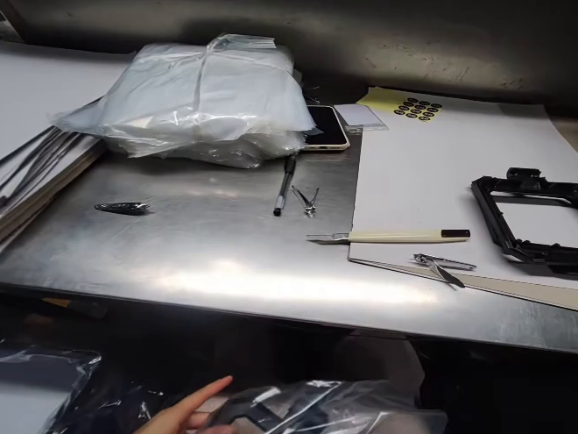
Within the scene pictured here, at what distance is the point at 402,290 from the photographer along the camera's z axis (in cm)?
23.3

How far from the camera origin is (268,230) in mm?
287

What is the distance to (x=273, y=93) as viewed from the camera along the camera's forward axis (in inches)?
14.03

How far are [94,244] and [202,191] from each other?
0.13m

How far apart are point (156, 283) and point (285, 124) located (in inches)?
10.25

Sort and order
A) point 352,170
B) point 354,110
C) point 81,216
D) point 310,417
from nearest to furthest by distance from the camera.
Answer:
point 310,417 → point 81,216 → point 352,170 → point 354,110

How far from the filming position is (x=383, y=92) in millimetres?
536

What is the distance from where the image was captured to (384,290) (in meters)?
0.23

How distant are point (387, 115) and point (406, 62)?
5.55 inches

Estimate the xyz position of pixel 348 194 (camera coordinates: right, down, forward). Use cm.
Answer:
(7.0, -3.4, 32.8)

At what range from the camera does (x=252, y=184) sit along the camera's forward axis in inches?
13.64

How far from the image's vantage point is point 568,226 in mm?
291

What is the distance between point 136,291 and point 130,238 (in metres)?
0.08

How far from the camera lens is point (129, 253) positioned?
10.27 inches

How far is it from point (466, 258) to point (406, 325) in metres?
0.11

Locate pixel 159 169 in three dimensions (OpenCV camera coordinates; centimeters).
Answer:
(-16.7, -8.0, 37.3)

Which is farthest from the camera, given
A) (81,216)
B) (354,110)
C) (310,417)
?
(354,110)

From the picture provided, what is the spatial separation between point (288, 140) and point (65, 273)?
291 mm

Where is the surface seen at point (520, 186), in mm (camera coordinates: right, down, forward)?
(268, -46, 318)

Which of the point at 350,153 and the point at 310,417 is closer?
the point at 310,417

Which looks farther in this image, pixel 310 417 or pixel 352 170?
pixel 352 170

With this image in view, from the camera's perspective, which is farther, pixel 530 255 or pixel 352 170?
pixel 352 170

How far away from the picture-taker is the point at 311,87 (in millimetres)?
523
